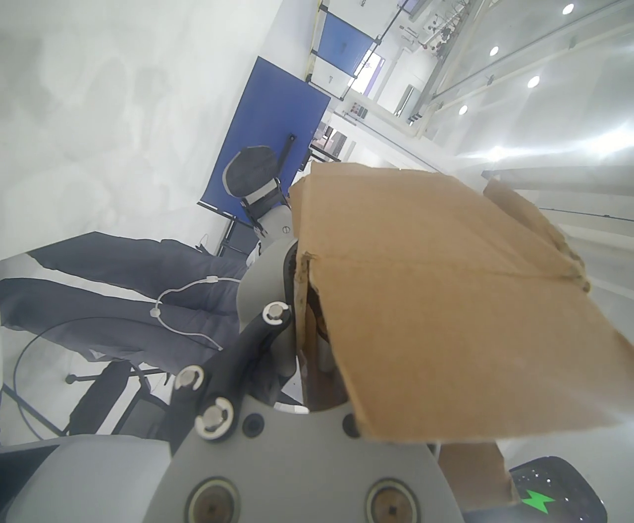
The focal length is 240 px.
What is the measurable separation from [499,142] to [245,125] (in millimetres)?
5707

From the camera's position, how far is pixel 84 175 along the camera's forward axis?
212 millimetres

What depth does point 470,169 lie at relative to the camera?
16.221ft

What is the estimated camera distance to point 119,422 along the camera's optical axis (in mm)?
1353

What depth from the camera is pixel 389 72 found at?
5.25 meters

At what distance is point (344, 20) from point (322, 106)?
167.10 inches

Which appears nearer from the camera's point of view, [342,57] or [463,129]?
[342,57]

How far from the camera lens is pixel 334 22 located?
11.261ft

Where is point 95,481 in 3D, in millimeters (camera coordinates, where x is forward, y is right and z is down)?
(271, -275, 285)

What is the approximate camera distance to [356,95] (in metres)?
5.01

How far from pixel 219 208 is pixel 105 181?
15.65 inches

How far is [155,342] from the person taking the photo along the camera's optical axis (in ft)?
2.28

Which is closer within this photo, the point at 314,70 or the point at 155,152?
the point at 155,152

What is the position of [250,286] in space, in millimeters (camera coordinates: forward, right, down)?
(109, -26, 11)

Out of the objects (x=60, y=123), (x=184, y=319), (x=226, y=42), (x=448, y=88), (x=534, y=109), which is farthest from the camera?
(x=448, y=88)

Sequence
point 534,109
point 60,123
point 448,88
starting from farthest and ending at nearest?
point 448,88 → point 534,109 → point 60,123

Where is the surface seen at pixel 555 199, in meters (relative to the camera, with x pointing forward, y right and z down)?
(4.015, 4.514, -1.118)

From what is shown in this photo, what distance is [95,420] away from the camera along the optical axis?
1.04 m

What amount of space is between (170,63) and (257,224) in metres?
0.21

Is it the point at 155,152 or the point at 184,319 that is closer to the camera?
the point at 155,152

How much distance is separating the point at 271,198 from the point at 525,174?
585.0 cm

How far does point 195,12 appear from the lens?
0.820 feet

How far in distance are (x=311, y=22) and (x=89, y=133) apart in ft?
15.92
